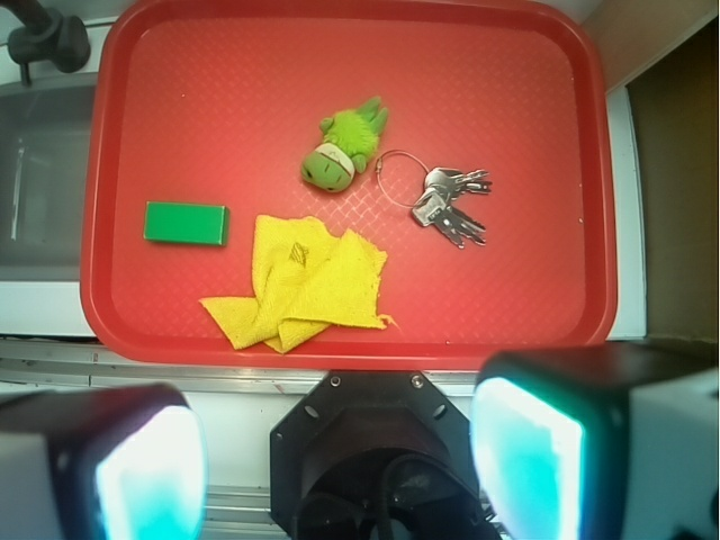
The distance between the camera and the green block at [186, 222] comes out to 272 millimeters.
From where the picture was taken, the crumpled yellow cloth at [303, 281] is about 269 millimeters away.
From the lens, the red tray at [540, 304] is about 287 millimeters away.
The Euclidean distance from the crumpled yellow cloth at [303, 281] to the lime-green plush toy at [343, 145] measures 100 millimeters.
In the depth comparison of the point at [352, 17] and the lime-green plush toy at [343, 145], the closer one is the lime-green plush toy at [343, 145].
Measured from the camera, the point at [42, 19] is 252 millimeters away.
